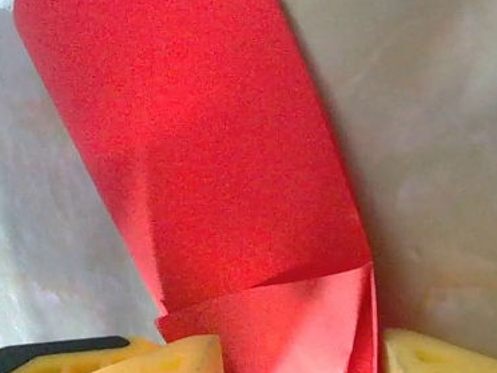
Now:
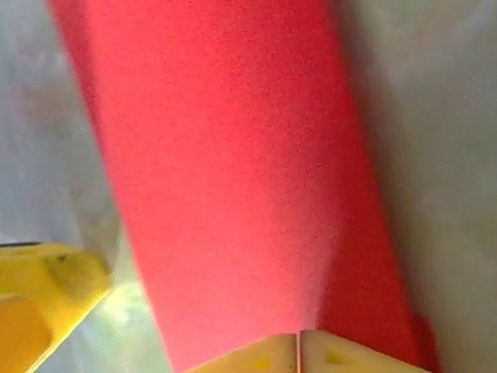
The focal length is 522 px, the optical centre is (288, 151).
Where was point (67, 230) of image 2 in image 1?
[127, 298]
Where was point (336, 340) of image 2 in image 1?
on the gripper
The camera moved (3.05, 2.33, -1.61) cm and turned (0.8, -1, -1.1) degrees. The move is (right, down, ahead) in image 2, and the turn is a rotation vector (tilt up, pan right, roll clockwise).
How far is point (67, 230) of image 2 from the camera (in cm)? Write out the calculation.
Match in image 1: (127, 298)
Lens distortion: small
Without the rotation = (127, 298) rotated by (-0.8, 1, 1.1) degrees = (133, 302)
Disparity in y = 302 - 230 = 72 px
Pixels from centre = 302 - 151 = 151 px
Depth = (focal length × move down - pixels from centre × move ahead) / disparity = (522 × 2.33 - 151 × (-1.61)) / 72 = (1216.26 - (-243.11)) / 72 = 1459.37 / 72 = 20.3 cm
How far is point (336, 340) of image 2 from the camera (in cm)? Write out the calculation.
Match in image 1: it moves with the camera, so can't triangulate
Depth ≈ 8.5 cm
